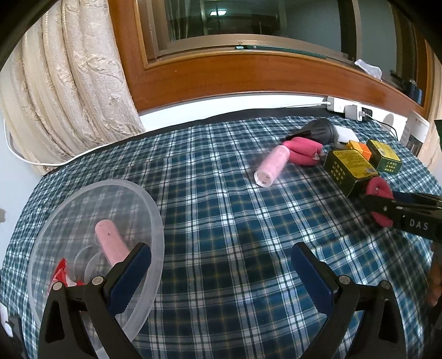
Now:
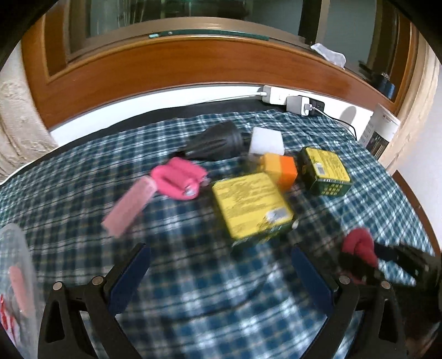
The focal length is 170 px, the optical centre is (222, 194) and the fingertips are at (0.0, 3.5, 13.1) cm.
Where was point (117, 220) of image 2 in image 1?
[272, 170]
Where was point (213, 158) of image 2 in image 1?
[319, 141]
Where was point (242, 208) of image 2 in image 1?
[352, 164]
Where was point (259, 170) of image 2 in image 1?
[352, 149]
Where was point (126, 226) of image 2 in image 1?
[276, 176]
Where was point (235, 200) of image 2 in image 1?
[348, 160]
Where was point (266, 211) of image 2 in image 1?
[364, 168]
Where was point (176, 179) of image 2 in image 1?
[304, 149]
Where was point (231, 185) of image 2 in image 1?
[342, 153]
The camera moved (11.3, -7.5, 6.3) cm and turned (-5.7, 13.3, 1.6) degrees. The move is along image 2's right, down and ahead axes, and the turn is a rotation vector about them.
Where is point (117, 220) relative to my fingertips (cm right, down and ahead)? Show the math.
Match in image 1: (272, 170)
Lens distortion: too large to triangulate
Depth ≈ 13.9 cm
Right of the camera ≈ -10.0 cm
Down from the camera ≈ 2.5 cm
Offset = (right, down, depth) − fingertips = (-10.0, 2.5, 13.9) − (0.0, 3.5, 13.1) = (-10.0, -1.0, 0.8) cm
Would the fingertips close on that exact spot? no
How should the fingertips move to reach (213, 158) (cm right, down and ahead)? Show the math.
Match in image 1: (319, 141)
Lens distortion: too large to triangulate
Depth ≈ 20.2 cm
Right of the camera = (x − centre x) × depth / focal length = (213 − 222) × 20.2 / 170 = -1.1 cm
Down from the camera = (y − centre y) × depth / focal length = (158 − 194) × 20.2 / 170 = -4.3 cm
Offset = (right, down, depth) − fingertips = (-1.1, -4.3, 20.2) − (0.0, 3.5, 13.1) = (-1.1, -7.8, 7.1) cm
Would the fingertips close on that exact spot? no
